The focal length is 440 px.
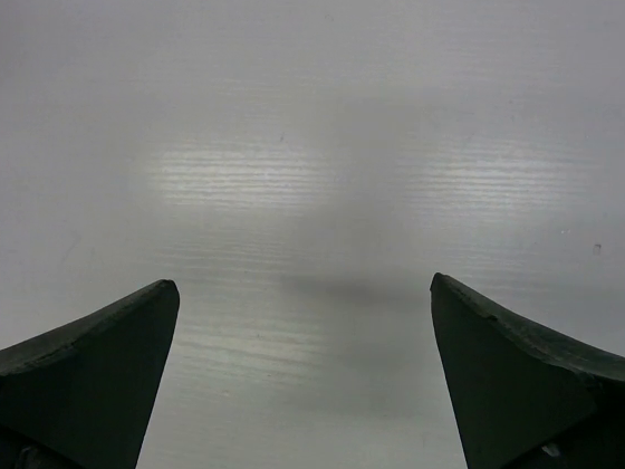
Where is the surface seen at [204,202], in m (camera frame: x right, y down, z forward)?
(-0.059, -0.017, 0.241)

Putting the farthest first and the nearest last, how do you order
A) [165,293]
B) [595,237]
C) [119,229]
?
[119,229], [595,237], [165,293]

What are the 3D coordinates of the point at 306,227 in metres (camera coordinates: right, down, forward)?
(-0.003, -0.004, 0.233)

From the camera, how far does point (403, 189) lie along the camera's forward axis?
0.735 ft

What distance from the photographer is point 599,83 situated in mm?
208

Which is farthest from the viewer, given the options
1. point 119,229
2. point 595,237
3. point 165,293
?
point 119,229

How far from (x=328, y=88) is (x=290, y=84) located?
0.020 meters

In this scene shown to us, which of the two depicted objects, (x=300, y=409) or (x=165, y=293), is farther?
(x=300, y=409)

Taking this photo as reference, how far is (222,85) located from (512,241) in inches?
6.74

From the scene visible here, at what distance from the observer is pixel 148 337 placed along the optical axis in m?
0.125

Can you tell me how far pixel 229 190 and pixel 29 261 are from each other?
0.130m

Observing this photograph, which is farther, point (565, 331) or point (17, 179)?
point (17, 179)

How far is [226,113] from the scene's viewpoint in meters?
0.238

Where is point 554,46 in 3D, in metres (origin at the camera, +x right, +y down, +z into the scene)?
(0.118, -0.092, 0.211)

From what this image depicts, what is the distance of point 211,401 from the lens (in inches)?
9.60

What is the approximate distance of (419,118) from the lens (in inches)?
8.74

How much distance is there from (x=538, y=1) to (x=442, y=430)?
21.9 cm

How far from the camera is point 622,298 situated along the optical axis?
8.21 inches

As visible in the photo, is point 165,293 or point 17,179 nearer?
point 165,293

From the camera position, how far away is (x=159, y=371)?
0.132 m

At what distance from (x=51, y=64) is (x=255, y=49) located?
121mm

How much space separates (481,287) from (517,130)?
8.0cm

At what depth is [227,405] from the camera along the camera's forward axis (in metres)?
0.243
